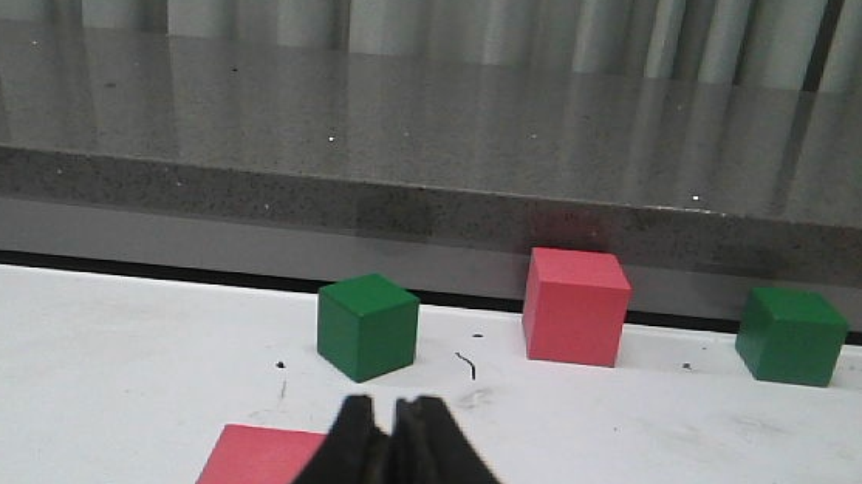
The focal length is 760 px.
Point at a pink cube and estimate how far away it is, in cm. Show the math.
Location: (578, 293)
Edge pixels: (571, 361), (582, 253)
Span in the image = √((582 - 571)² + (361 - 253)²) = 109 px
Actual span ≈ 7.7 cm
Distance from the camera = focal length × actual span / span in the image = 760 × 7.7 / 109 = 53.7 cm
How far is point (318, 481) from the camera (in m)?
0.09
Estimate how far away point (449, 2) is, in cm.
110.9
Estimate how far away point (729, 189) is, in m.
0.60
